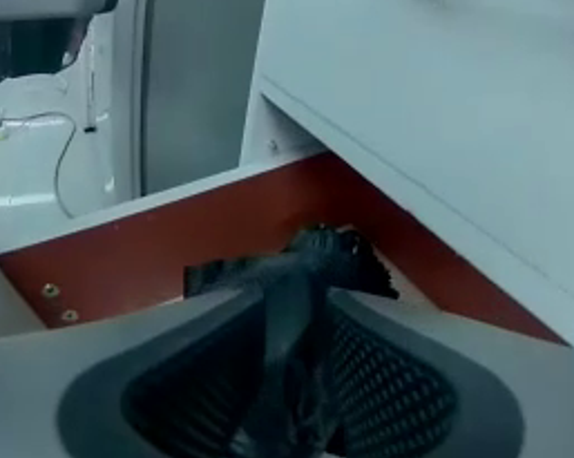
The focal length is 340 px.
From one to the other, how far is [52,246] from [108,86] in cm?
42.6

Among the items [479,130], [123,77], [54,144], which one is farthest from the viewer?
[54,144]

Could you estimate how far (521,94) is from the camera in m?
0.080

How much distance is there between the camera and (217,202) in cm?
22.7

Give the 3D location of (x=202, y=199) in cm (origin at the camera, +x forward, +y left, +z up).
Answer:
(22.1, 5.6, 1.8)

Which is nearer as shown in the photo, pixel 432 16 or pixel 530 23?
pixel 530 23

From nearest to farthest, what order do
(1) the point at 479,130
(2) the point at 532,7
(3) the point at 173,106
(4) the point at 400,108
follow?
(2) the point at 532,7 → (1) the point at 479,130 → (4) the point at 400,108 → (3) the point at 173,106

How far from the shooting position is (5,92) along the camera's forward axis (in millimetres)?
977

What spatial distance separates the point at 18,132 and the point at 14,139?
38 millimetres

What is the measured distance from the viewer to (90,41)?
30.99 inches

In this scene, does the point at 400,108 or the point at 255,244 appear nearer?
the point at 400,108

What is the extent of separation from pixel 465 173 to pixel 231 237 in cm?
18.0

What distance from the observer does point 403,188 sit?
0.125 meters

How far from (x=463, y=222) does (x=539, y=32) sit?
0.064 m

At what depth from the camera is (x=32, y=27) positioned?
0.167 metres

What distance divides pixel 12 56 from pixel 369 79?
0.786 ft

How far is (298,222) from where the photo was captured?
274 millimetres

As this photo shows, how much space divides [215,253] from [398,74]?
0.604 ft

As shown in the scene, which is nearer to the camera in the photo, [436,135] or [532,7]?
[532,7]

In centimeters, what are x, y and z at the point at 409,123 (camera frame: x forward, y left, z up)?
(11.6, -4.6, 3.7)

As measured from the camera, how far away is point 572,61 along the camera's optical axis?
2.55 inches

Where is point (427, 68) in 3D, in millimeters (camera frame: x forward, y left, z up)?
(103, -50, 54)

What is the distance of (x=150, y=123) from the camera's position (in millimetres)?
549
